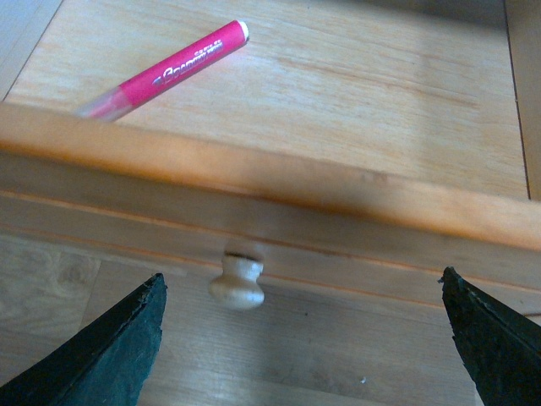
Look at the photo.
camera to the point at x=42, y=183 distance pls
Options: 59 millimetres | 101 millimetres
101 millimetres
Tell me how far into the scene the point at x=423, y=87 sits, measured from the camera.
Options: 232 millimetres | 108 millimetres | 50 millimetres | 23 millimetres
232 millimetres
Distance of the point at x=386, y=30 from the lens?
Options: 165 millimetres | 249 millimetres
249 millimetres
